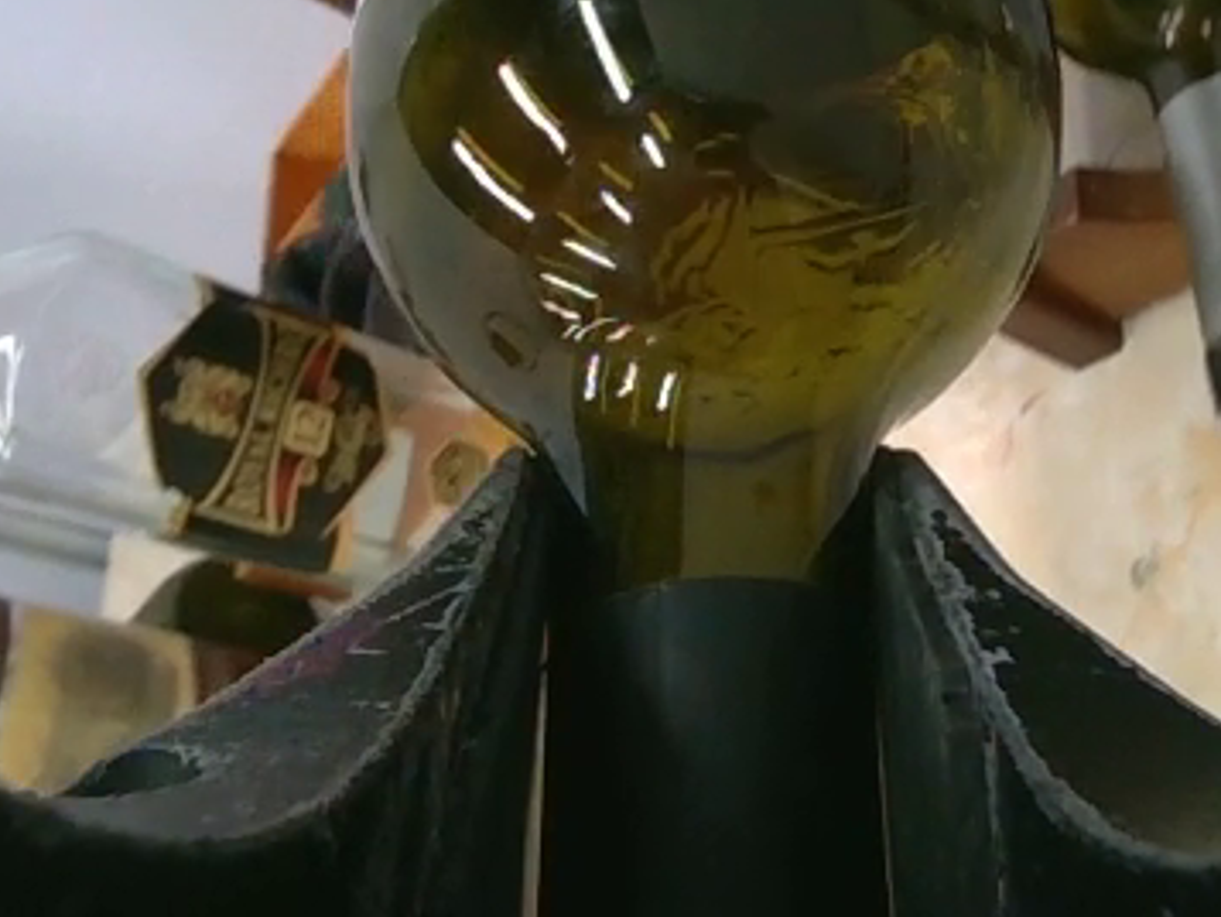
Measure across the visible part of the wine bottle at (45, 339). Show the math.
True span ≈ 6.8 cm
Edges: (3, 505), (73, 233)
Apparent span = sqrt((73 - 3)^2 + (505 - 233)^2) = 281 px
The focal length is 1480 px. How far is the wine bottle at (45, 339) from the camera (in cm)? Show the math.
Depth = focal length * true span / apparent span = 1480 * 6.8 / 281 = 35.8 cm
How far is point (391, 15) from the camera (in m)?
0.133
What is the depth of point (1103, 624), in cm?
32.1
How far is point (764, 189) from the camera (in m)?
0.120
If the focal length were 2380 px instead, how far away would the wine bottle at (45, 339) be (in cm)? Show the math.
Depth = focal length * true span / apparent span = 2380 * 6.8 / 281 = 57.6 cm
